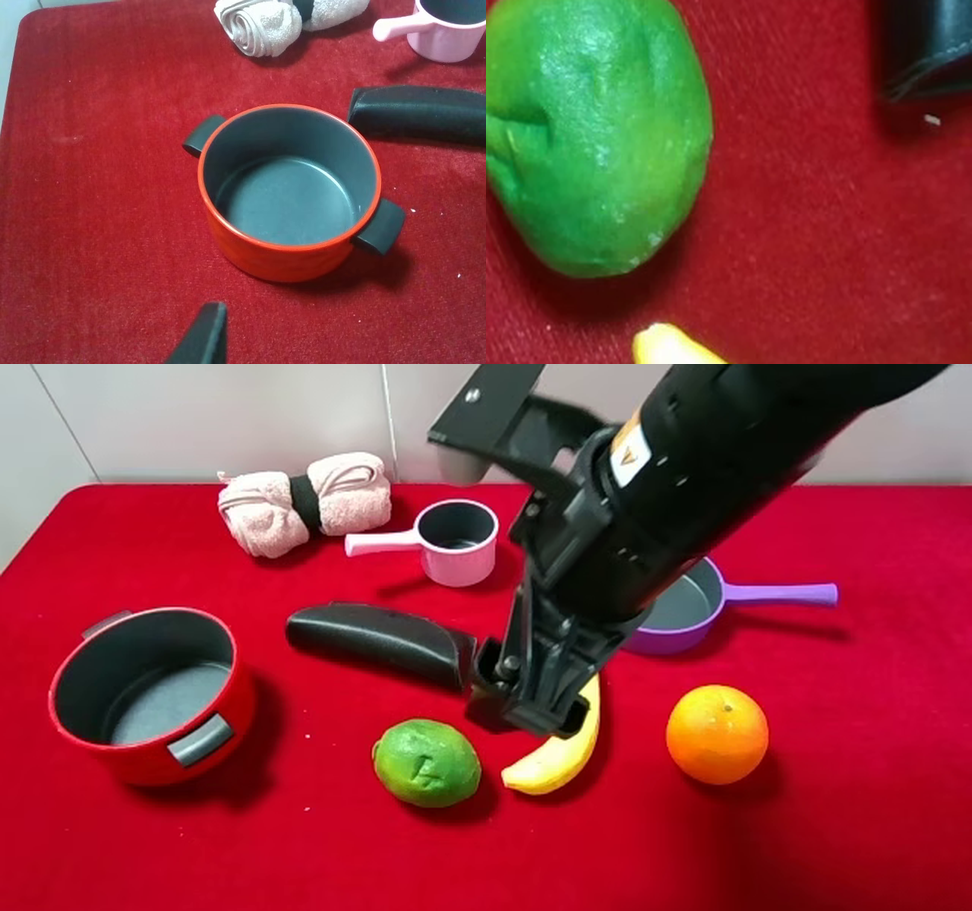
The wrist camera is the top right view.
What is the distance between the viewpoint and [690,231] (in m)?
0.303

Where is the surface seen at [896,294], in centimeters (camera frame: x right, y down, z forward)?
(5.0, 3.4, 31.1)

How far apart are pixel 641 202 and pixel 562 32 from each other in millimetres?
45

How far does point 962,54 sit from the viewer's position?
0.912 ft

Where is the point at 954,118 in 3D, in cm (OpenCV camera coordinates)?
(6.8, -1.9, 31.7)

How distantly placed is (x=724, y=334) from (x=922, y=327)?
0.059m

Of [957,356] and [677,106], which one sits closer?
[677,106]

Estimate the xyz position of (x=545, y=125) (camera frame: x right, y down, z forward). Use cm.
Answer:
(-4.4, -1.4, 24.0)

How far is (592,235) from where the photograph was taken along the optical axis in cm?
24.8

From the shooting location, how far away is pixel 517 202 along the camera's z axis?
24.9 cm

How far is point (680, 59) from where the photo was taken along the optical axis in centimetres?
25.3

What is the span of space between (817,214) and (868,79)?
0.044 meters

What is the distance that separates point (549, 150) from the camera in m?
0.240

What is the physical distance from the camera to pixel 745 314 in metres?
0.304

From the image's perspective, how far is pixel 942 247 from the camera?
0.314m

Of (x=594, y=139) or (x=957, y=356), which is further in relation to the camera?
(x=957, y=356)

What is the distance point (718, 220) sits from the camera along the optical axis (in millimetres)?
305

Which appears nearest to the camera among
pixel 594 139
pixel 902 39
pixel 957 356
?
pixel 594 139

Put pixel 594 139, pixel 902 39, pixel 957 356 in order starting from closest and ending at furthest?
pixel 594 139 → pixel 902 39 → pixel 957 356

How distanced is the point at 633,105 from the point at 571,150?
0.019 meters

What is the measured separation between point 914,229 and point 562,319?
4.28 inches

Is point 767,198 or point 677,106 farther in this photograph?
point 767,198

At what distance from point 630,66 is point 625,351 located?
0.096 meters
